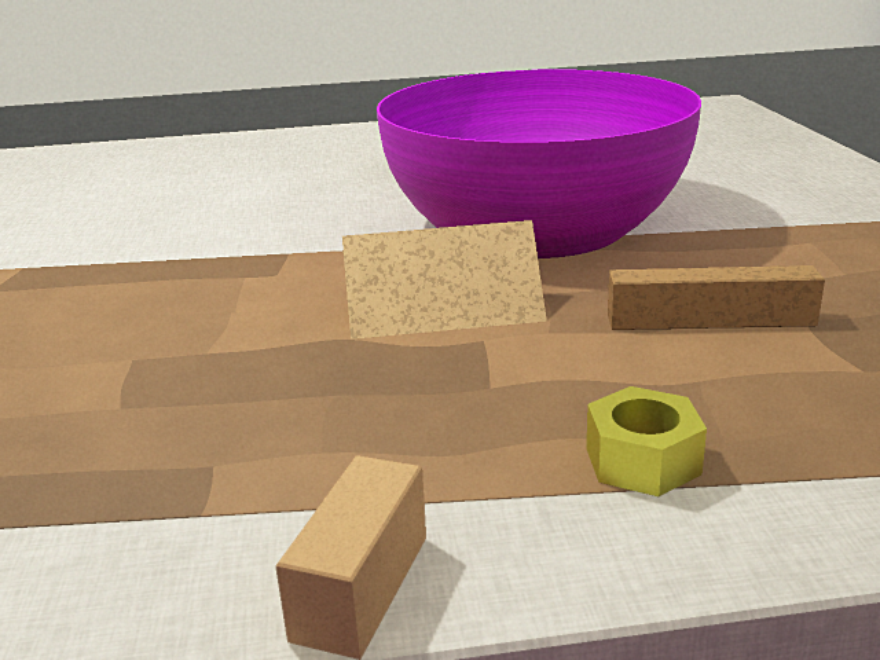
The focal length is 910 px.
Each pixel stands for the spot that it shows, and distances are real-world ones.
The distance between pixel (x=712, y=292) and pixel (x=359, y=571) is 249 millimetres.
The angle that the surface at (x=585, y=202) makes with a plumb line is 21 deg.
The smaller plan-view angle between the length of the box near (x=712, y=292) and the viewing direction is 86 deg.
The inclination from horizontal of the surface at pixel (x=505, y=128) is 68 deg.
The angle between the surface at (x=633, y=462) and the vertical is 0 deg.
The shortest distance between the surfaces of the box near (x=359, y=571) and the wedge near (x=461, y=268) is 146 millimetres.
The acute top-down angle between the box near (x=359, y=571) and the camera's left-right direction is 71 deg.
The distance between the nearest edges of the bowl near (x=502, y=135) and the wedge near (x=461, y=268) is 14 millimetres.
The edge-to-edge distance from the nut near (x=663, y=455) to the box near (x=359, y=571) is 69 millimetres.
